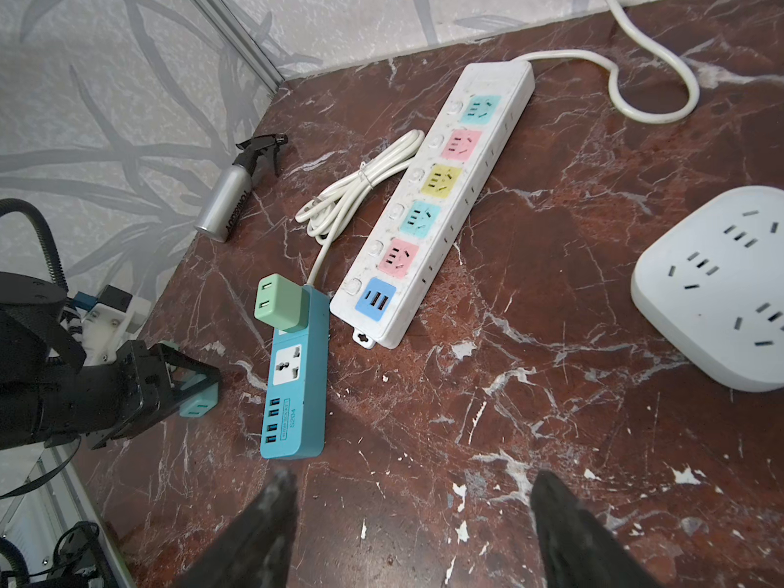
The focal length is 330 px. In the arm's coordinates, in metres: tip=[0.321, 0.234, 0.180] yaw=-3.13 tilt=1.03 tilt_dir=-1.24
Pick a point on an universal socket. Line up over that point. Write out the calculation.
Universal socket: pixel (288, 359)
Spot straight below the gripper: (521, 482)
Error right in the picture ≈ -0.204 m
Error up in the picture ≈ 0.104 m
Picture right, in the arm's axes = (cos(yaw), sin(yaw)) = (cos(-3.13), sin(-3.13)) = (-1.000, -0.012)
Picture up, in the arm's axes = (-sin(yaw), cos(yaw)) = (0.012, -1.000)
Move = error right × picture right + error up × picture up = -0.204 × (-1.000, -0.012) + 0.104 × (0.012, -1.000) = (0.205, -0.102) m
Target = tip + move = (0.321, 0.234) + (0.205, -0.102) = (0.526, 0.132) m
Distance to move = √(0.205² + (-0.102)²) = 0.229 m
Lined up before moving (within 0.02 m)? 0.229 ≥ 0.02, so no
